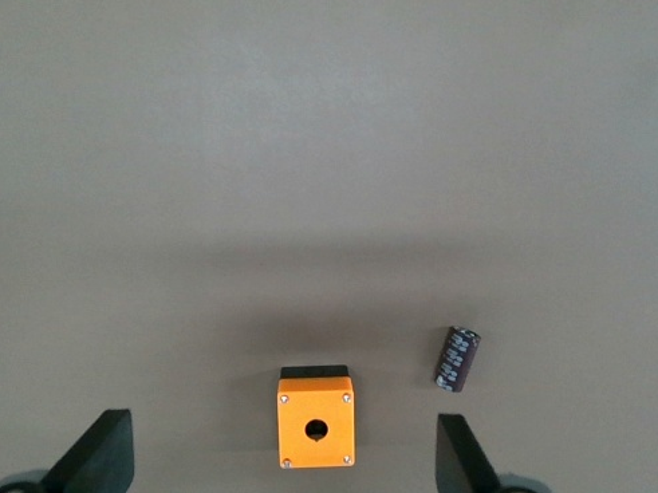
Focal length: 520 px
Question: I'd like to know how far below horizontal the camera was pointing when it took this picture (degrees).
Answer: Approx. 80°.

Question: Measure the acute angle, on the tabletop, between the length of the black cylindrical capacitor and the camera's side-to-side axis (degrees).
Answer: Approx. 72°.

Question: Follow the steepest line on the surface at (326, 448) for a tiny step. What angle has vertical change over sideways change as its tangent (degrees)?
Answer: Approx. 3°.

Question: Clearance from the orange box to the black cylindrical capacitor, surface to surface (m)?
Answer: Approx. 0.089 m.

